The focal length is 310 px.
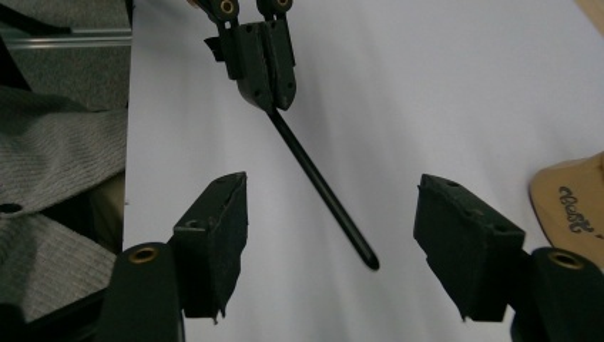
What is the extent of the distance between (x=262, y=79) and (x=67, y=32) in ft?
4.076

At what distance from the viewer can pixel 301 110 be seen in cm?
26.3

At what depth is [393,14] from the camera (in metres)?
0.329

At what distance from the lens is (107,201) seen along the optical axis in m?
0.308

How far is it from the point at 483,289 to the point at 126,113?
37.4 centimetres

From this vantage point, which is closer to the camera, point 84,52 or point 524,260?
point 524,260

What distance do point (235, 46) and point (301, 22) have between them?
0.652 ft

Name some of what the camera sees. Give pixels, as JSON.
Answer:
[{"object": "rod", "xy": [321, 187]}]

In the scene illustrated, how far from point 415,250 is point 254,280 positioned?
114 millimetres

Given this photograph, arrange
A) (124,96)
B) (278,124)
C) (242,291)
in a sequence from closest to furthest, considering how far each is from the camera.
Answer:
1. (278,124)
2. (242,291)
3. (124,96)

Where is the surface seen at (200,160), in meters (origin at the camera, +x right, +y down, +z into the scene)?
(-0.076, -0.008, 0.233)

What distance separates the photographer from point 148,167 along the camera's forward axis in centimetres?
22.7

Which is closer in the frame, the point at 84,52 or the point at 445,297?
the point at 445,297

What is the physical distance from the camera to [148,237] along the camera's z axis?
0.205m

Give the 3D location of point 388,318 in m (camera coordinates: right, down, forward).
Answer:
(0.056, 0.095, 0.198)

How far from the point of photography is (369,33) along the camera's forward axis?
1.028 ft

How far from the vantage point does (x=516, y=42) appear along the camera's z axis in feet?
1.083

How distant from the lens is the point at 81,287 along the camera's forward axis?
26.3cm
